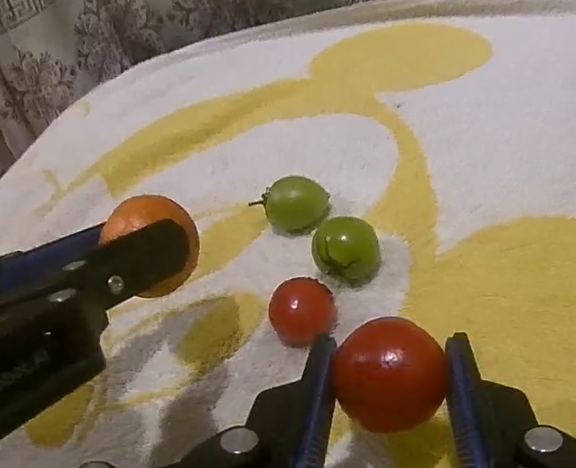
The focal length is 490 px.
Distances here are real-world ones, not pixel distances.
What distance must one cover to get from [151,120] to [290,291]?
0.27 metres

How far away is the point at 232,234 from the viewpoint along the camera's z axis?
0.27 metres

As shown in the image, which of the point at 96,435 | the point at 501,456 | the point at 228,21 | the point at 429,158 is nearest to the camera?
the point at 501,456

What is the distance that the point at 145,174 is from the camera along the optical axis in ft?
1.12

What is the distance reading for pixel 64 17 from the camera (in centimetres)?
55.6

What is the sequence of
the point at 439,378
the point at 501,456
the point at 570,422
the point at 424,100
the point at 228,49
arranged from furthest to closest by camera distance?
the point at 228,49
the point at 424,100
the point at 570,422
the point at 439,378
the point at 501,456

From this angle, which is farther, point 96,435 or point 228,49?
point 228,49

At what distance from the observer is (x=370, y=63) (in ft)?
1.17

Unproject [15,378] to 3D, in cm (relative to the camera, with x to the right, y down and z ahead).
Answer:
(-5.5, 2.8, 8.2)

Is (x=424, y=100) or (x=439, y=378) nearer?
(x=439, y=378)

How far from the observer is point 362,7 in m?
0.42

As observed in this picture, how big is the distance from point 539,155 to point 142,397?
229mm

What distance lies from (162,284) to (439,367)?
104 mm

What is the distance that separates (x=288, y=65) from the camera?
39.9 cm

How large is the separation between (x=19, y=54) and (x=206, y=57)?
10.70 inches

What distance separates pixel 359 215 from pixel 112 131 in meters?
0.28

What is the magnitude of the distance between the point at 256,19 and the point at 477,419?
55.1cm

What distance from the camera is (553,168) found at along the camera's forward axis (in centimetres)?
21.5

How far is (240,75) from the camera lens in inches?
16.30

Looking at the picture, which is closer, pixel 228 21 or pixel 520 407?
pixel 520 407

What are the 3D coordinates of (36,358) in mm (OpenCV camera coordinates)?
(-51, 24, 86)

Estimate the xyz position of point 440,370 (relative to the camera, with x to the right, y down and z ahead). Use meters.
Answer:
(0.035, 0.032, 0.107)

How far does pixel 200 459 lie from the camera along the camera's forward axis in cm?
7.6
